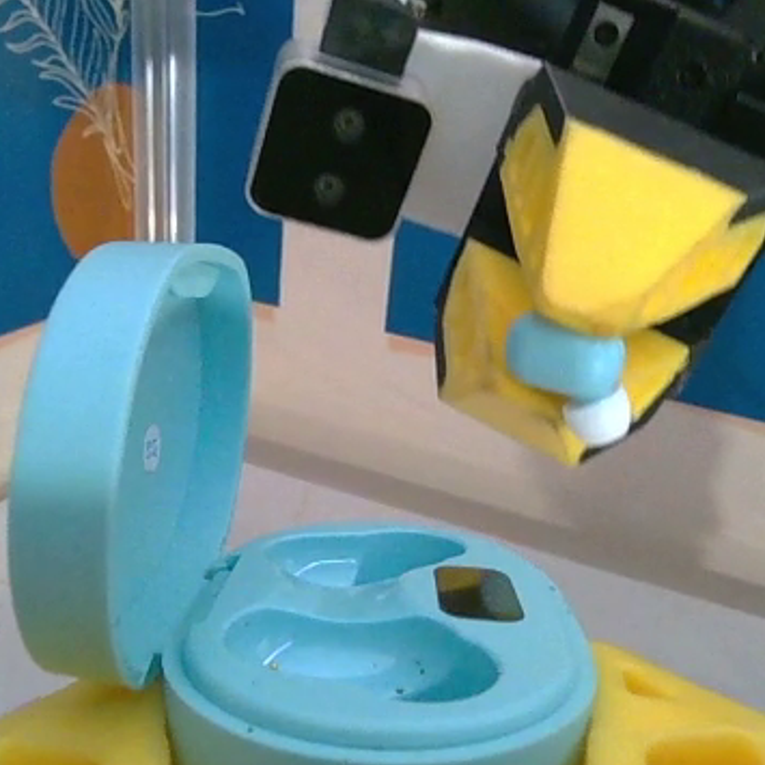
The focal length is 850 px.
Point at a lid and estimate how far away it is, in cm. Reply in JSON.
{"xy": [141, 468], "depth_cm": 8.4}
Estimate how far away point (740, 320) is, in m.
0.639
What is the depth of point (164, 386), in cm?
9.0
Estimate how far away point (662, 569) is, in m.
0.729
